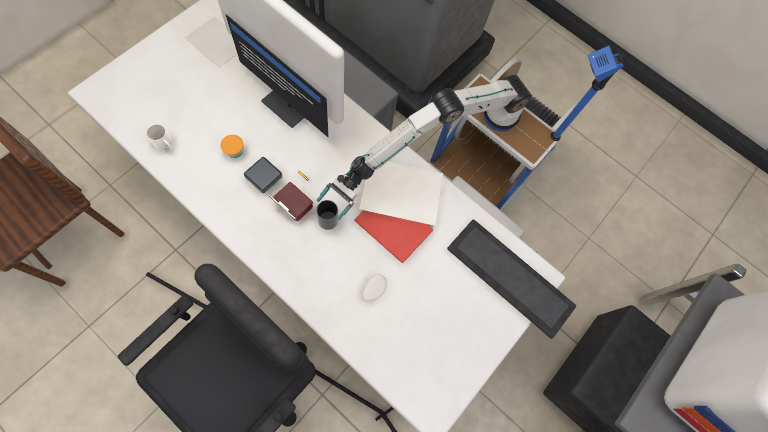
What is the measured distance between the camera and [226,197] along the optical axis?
223.3 centimetres

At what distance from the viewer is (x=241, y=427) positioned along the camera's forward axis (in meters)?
2.002

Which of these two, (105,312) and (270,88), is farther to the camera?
(105,312)

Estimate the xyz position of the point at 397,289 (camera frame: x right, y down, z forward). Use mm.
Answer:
(59, 323, 2150)

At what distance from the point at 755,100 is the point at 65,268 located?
14.327ft

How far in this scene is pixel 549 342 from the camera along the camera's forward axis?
9.402 ft

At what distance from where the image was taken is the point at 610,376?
2431mm

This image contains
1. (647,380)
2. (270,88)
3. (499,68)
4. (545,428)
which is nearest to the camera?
(647,380)

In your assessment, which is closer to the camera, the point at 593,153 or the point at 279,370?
the point at 279,370

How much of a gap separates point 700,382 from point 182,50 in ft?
8.906

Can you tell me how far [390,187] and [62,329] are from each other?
1980 mm

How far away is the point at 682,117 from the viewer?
349.8cm

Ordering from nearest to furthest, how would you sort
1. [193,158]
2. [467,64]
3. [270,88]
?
[193,158], [270,88], [467,64]

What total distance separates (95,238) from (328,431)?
1744 mm

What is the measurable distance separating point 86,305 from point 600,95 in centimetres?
357.9

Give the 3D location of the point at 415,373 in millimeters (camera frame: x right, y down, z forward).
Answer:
(131, 656, 2034)

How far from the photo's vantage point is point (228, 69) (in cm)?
246.8

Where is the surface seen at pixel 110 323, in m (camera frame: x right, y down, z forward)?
(-1.515, 0.595, 2.705)

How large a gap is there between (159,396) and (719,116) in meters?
3.839

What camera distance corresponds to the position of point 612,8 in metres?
3.395

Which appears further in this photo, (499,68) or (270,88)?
(499,68)

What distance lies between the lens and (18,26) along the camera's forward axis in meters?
3.060

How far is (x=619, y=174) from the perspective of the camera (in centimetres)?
329.5
